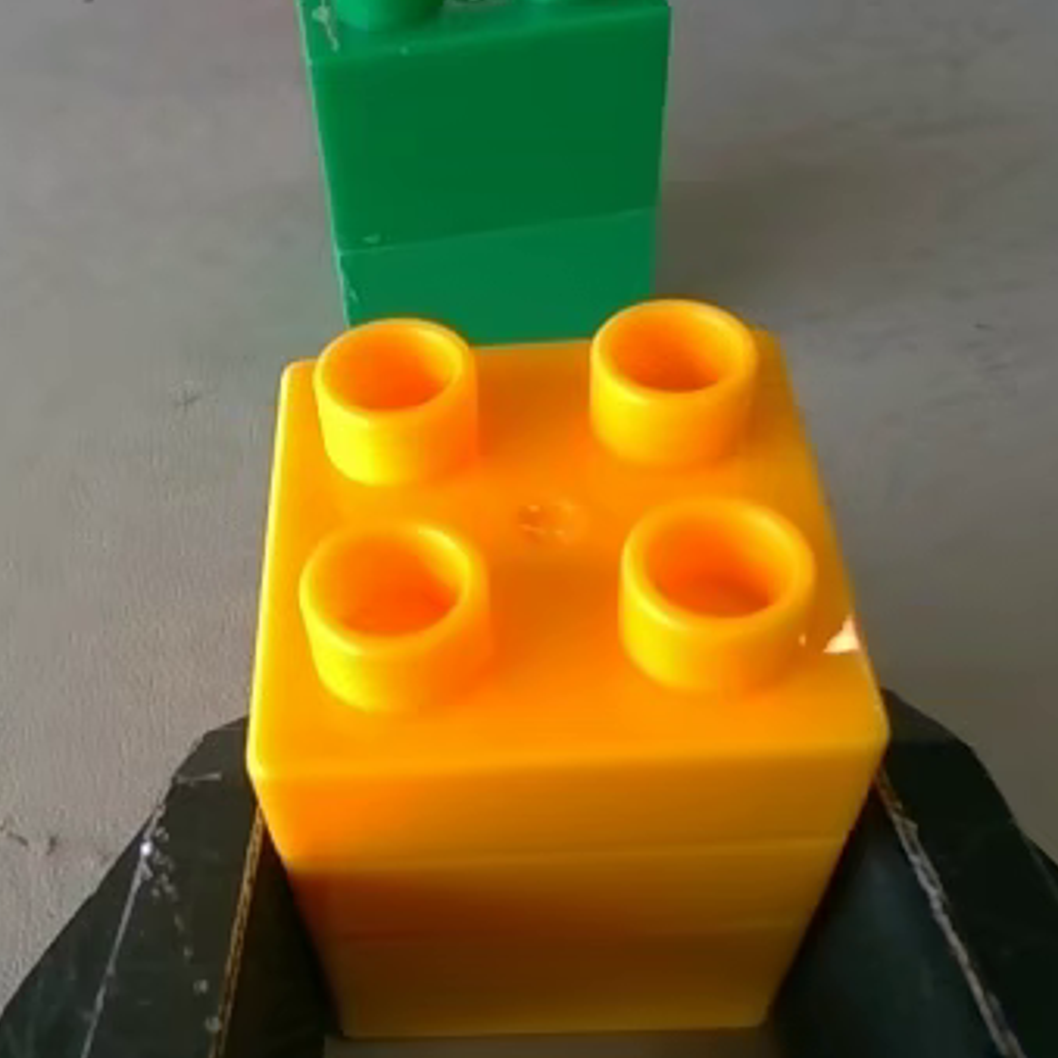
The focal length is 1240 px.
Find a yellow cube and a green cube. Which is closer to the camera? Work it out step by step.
Yellow cube: pixel (557, 691), depth ≈ 6.9 cm
Green cube: pixel (482, 113), depth ≈ 11.4 cm
Comparison: 6.9 < 11.4
Closer: yellow cube
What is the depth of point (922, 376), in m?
0.13
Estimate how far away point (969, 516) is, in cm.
11.2
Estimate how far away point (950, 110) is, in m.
0.15
